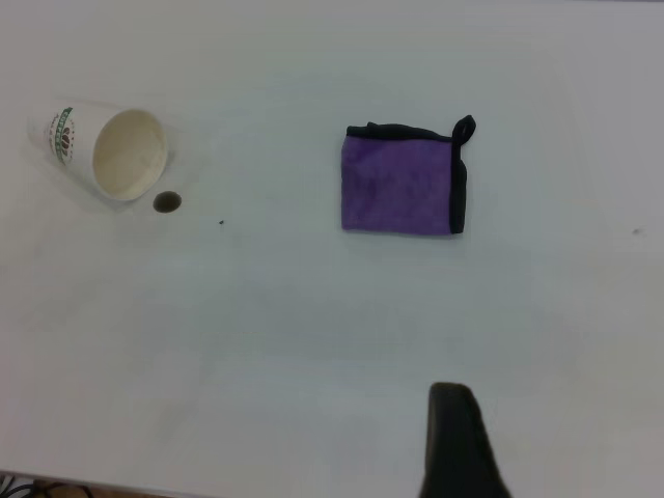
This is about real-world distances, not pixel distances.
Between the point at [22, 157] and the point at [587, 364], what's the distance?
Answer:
about 22.3 in
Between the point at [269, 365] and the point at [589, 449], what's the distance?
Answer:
about 9.6 in
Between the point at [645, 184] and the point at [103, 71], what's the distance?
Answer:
about 22.5 in
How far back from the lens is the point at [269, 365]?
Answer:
about 20.0 in
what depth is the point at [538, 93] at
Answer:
about 25.2 in
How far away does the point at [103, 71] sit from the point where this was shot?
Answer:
about 28.0 in
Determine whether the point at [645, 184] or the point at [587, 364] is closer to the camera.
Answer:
the point at [587, 364]
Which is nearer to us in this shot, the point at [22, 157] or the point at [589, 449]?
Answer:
the point at [589, 449]
